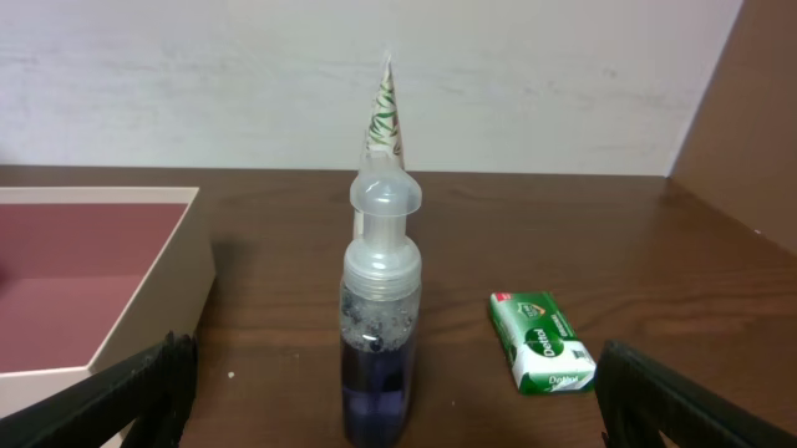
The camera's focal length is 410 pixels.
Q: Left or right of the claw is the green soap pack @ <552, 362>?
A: right
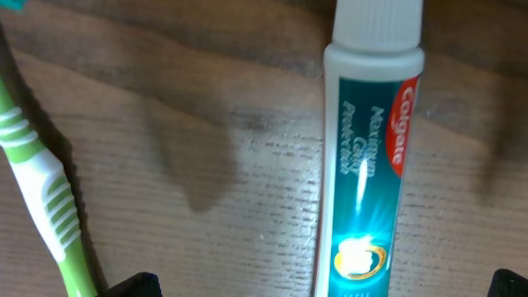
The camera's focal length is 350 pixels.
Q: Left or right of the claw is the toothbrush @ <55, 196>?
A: left
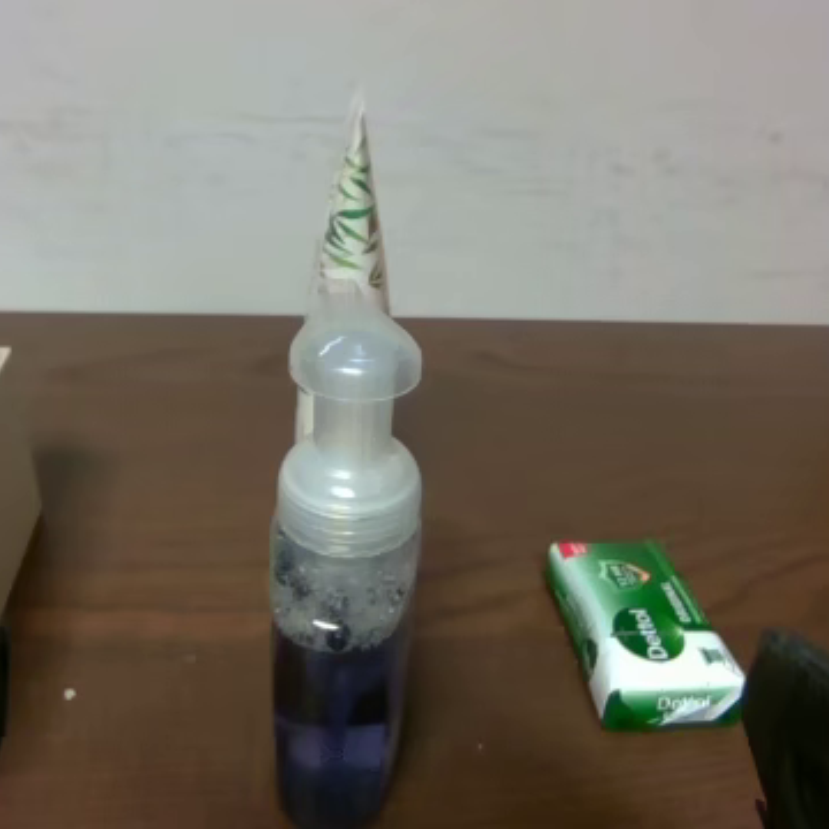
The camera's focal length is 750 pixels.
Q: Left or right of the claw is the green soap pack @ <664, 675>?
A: right
